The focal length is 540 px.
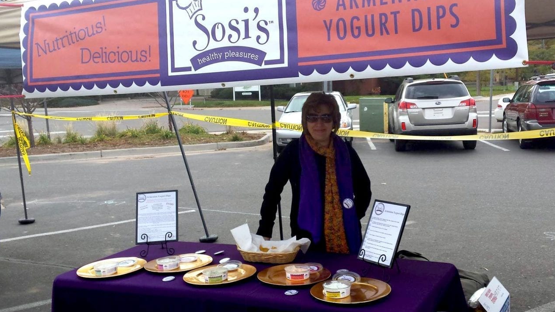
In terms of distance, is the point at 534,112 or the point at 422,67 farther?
the point at 534,112

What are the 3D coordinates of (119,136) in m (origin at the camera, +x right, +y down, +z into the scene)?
(-4.80, -0.61, 16.74)

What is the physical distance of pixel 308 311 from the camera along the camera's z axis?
8.02 ft

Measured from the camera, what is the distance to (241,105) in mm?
33534

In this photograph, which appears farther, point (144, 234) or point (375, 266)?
point (144, 234)

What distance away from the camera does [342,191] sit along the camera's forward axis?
10.9 ft

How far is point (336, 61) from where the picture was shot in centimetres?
303

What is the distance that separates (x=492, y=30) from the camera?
104 inches

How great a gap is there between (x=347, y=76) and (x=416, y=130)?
32.4 feet

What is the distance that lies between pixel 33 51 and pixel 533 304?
168 inches

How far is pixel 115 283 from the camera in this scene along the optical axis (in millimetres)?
2950

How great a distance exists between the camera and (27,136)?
51.6ft

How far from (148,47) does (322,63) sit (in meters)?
1.21

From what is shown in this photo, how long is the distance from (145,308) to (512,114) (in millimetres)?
12675

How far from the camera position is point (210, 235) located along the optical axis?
22.0ft

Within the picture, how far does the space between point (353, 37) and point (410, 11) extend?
1.11 ft

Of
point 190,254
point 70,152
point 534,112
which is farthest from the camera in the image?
point 70,152

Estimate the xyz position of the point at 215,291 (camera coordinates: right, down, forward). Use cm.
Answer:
(-31, 66, 269)

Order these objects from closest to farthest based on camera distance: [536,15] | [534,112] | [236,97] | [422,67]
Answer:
[422,67]
[536,15]
[534,112]
[236,97]

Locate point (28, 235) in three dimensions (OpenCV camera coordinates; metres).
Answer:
(-3.24, 1.03, 7.25)

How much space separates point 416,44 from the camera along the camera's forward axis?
112 inches

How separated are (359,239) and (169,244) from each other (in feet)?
4.24

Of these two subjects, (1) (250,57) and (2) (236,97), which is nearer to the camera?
(1) (250,57)
